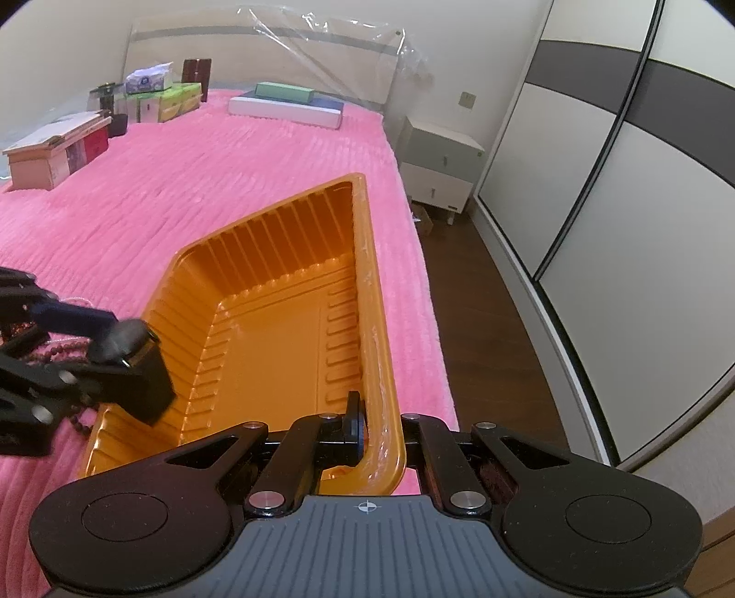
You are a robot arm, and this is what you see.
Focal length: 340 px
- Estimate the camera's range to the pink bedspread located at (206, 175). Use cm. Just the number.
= 54.3
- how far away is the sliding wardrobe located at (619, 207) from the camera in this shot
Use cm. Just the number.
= 89.8
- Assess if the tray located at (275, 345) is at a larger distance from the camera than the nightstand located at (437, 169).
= No.
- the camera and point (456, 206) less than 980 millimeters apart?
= No.
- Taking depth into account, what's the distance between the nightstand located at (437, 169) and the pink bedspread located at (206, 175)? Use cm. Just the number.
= 135.9
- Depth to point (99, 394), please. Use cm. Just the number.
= 12.6
